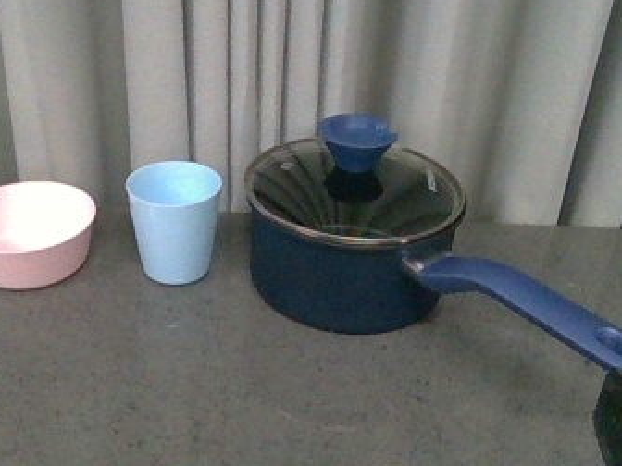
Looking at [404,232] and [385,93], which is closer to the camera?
[404,232]

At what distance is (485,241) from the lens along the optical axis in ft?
2.32

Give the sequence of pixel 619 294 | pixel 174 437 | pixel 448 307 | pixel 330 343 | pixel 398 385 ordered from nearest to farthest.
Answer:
pixel 174 437 → pixel 398 385 → pixel 330 343 → pixel 448 307 → pixel 619 294

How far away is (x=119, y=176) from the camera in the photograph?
71.2 centimetres

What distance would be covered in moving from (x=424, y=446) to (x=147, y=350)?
0.662 feet

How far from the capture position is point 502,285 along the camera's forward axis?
46.6 cm

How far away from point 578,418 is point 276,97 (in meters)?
0.34

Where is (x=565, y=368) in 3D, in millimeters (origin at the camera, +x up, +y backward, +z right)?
(-96, -547, 179)

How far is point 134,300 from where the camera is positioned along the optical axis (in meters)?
0.57

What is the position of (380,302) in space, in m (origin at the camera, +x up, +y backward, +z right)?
(-0.050, -0.543, 0.049)

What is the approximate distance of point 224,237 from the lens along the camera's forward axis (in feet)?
2.19

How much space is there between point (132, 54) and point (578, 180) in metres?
0.43

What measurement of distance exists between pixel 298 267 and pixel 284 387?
88 millimetres

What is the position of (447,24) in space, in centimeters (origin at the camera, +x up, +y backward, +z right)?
(17.3, -62.4, 11.1)

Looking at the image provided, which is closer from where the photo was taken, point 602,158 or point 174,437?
point 174,437

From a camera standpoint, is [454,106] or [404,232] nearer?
[404,232]

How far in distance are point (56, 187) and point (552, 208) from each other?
0.47 meters

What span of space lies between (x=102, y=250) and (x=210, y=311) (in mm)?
131

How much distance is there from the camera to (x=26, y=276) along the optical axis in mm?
563

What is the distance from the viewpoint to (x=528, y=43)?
2.185 ft

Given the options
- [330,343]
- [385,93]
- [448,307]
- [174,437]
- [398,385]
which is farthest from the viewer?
[385,93]

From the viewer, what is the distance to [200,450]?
450mm

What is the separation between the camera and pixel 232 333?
0.55 m
